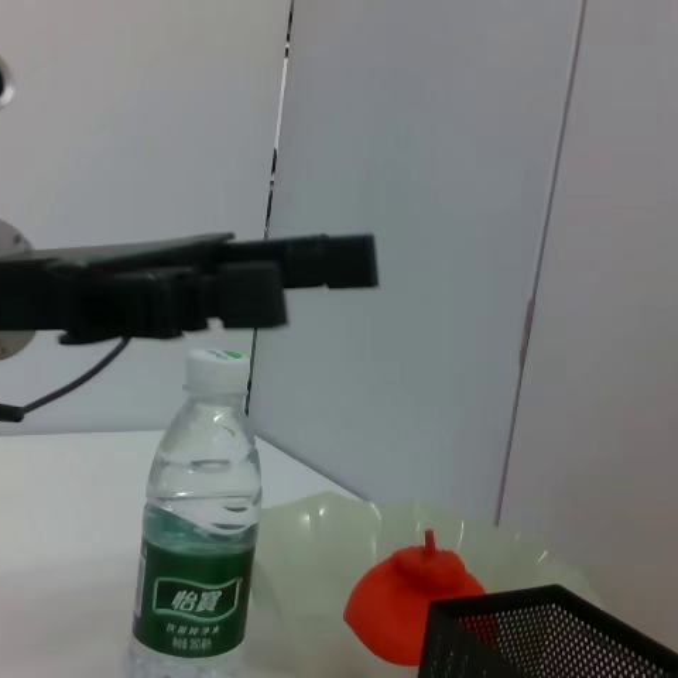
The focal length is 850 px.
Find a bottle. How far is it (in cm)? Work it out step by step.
Location: (197, 536)
Edges: (145, 510), (258, 522)
Size in pixels = sqrt((258 - 145)^2 + (522 - 510)^2) = 114 px
True size: about 5.7 cm
Distance from the camera = focal length * true size / size in pixels = 850 * 5.7 / 114 = 42.5 cm
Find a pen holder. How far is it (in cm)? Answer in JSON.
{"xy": [551, 636], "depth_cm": 37.0}
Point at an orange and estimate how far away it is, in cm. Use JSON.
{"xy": [417, 602], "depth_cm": 47.0}
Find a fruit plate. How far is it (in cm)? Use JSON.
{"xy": [325, 521], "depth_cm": 59.2}
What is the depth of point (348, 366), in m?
0.811
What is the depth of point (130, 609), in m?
0.530
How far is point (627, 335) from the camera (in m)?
0.550
